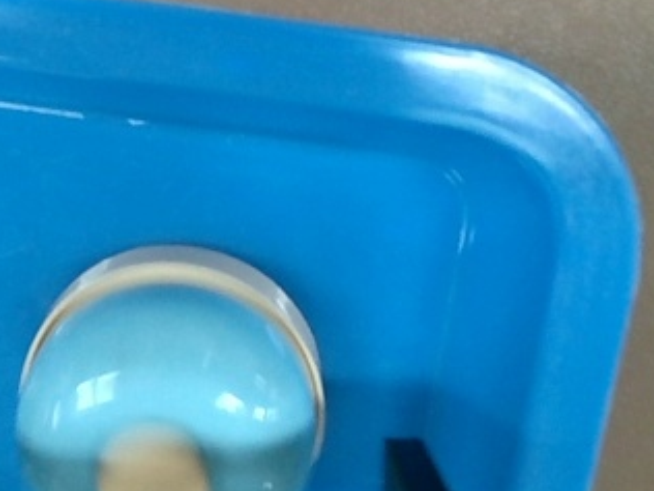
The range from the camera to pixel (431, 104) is 0.139 m.
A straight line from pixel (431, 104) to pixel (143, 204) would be 0.067 m long.
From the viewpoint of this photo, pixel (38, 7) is 0.129 m away.
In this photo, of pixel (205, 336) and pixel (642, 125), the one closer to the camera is pixel (205, 336).
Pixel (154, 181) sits 0.169 m from the camera.
